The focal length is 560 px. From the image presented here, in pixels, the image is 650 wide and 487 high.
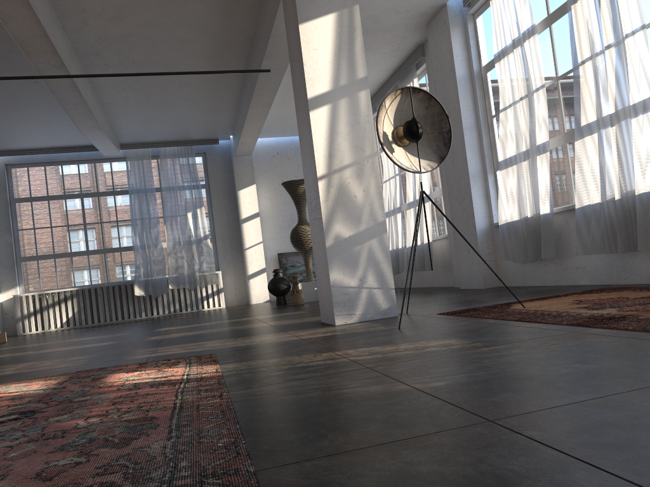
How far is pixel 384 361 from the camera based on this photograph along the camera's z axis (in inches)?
106

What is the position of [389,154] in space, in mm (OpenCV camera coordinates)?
(329, -827, 4582)

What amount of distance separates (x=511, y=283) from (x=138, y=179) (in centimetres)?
904

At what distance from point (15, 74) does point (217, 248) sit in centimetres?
596

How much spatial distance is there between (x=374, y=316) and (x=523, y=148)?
119 inches

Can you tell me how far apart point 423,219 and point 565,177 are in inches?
136

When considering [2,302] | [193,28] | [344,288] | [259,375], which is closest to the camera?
[259,375]

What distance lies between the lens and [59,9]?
21.9 feet

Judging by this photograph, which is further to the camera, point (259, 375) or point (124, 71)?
point (124, 71)

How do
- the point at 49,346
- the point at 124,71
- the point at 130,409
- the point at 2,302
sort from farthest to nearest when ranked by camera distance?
the point at 2,302, the point at 124,71, the point at 49,346, the point at 130,409

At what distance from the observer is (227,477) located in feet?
4.30

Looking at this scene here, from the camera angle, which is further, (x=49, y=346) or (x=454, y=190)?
(x=454, y=190)

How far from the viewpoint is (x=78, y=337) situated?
827 cm

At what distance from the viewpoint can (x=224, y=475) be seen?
133cm

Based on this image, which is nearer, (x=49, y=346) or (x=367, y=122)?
(x=367, y=122)

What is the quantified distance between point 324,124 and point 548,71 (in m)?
2.97

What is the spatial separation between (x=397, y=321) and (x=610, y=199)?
8.03 feet

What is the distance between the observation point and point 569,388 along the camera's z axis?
5.72 ft

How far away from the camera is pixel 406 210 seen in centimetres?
1028

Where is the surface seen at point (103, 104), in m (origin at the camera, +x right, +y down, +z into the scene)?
(-4.39, -2.70, 10.04)

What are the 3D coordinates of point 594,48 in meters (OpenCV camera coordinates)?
(2.38, -2.01, 5.44)

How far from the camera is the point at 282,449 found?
4.85ft

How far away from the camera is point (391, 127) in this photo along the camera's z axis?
15.6 ft
